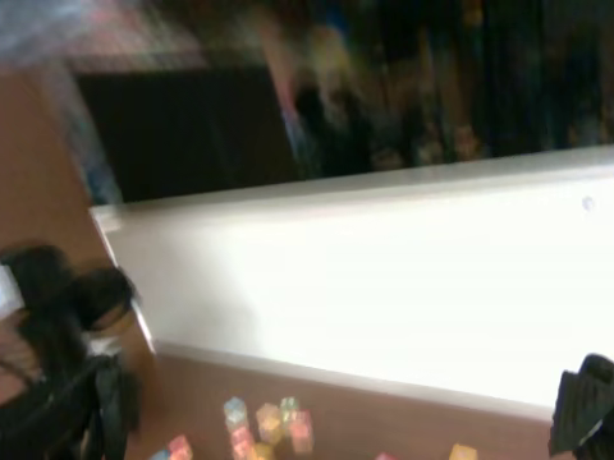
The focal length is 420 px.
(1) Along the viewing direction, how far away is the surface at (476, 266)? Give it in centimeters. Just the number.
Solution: 61.2
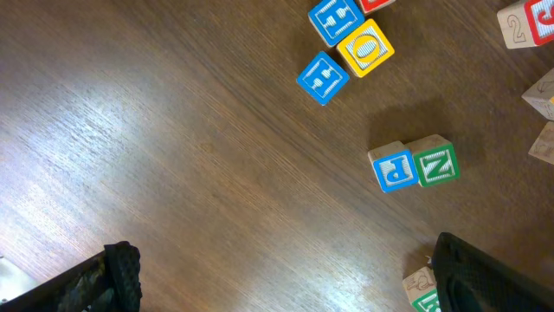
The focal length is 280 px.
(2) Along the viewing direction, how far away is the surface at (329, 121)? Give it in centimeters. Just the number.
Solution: 25.4
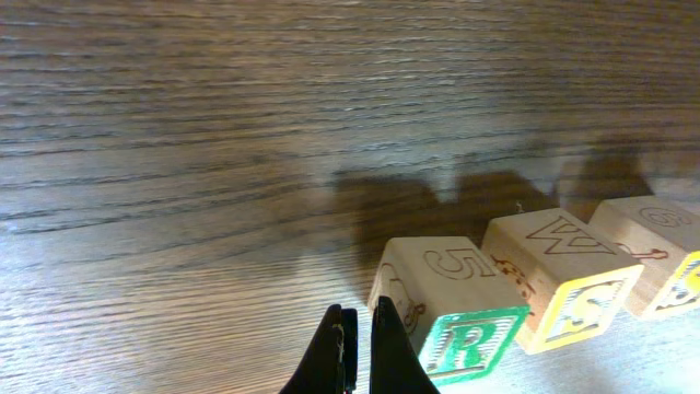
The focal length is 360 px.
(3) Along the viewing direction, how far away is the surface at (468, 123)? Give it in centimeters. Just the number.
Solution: 9.4
